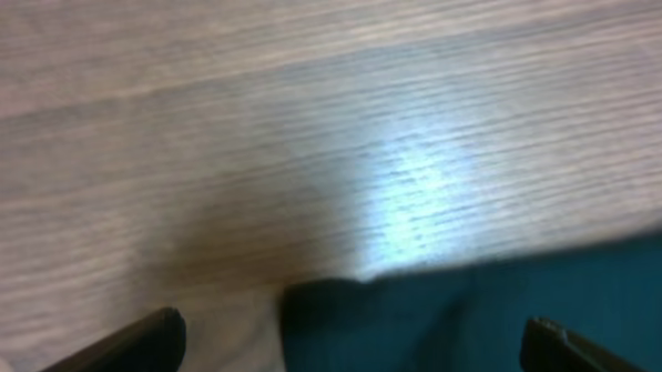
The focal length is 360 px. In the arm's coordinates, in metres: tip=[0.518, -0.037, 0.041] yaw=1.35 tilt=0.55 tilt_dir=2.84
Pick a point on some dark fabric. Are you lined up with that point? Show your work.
Dark fabric: at (410, 338)
Where the gripper would land: (348, 298)
Offset right in the picture ≈ 0.025 m
Offset up in the picture ≈ -0.015 m
Picture right, in the arm's axes = (cos(yaw), sin(yaw)) = (cos(1.35), sin(1.35)) = (0.219, 0.976)
Picture up, in the arm's axes = (-sin(yaw), cos(yaw)) = (-0.976, 0.219)
Move = offset right · picture right + offset up · picture up = 0.025 · (0.219, 0.976) + (-0.015) · (-0.976, 0.219) = (0.020, 0.021) m
Goal = tip + move = (0.518, -0.037) + (0.020, 0.021) = (0.538, -0.016) m
Length of the move = √(0.020² + 0.021²) = 0.029 m
Lined up (within 0.02 m)? 0.029 ≥ 0.02, so no
